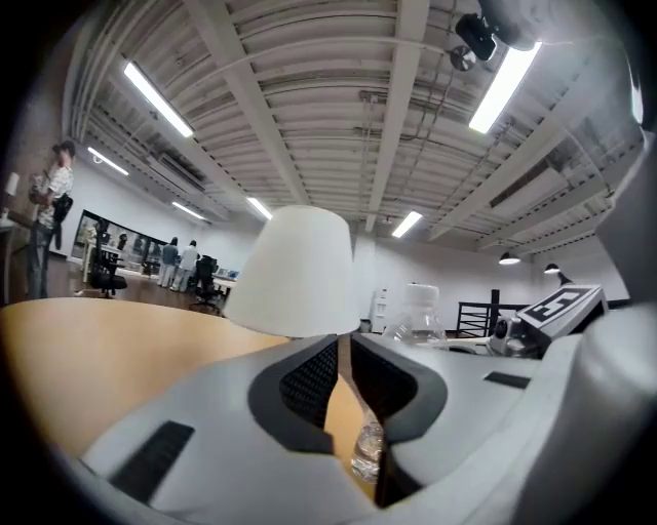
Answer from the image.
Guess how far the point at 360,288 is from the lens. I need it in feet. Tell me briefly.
Maybe 12.3 ft.
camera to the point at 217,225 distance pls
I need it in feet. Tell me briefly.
14.1 ft.
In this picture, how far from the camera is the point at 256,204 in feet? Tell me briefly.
Its depth is about 9.0 ft.
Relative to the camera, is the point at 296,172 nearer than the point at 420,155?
nope
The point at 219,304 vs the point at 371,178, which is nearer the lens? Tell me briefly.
The point at 371,178 is in front.
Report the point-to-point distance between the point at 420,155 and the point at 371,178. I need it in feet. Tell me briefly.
Around 3.0 ft, point to point.
